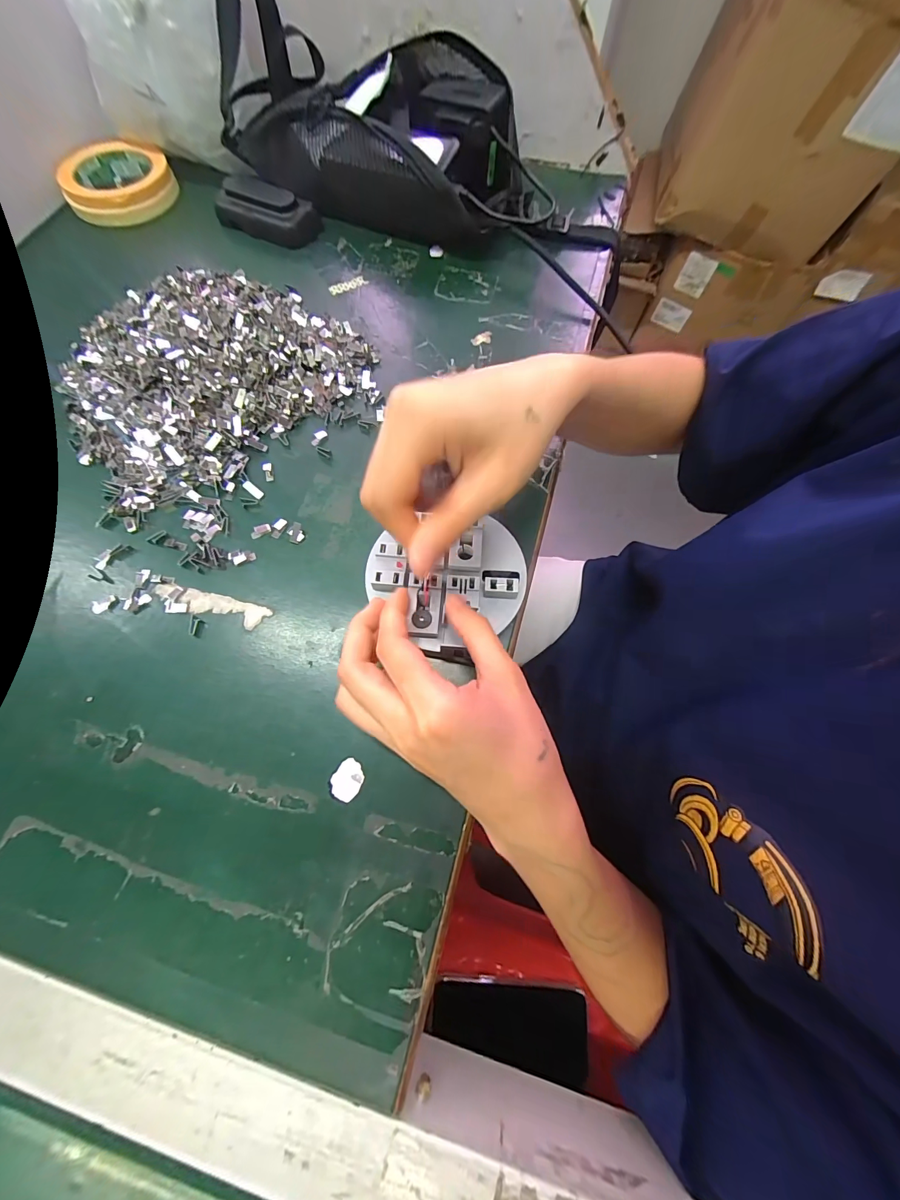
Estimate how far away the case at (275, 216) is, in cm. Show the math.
Edge pixels: (217, 193), (320, 231)
Physical size ≈ 11.0 cm
Size in the image = sqrt((320 - 217)^2 + (231 - 193)^2) = 110 px
Focal length ≈ 390 px
Distance = focal length * physical size / size in the image = 390 * 11.0 / 110 = 39.0 cm
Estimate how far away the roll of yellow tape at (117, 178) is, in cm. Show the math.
Edge pixels: (57, 184), (178, 184)
Physical size ≈ 13.2 cm
Size in the image = 178 - 57 = 121 px
Distance = focal length * physical size / size in the image = 390 * 13.2 / 121 = 42.5 cm
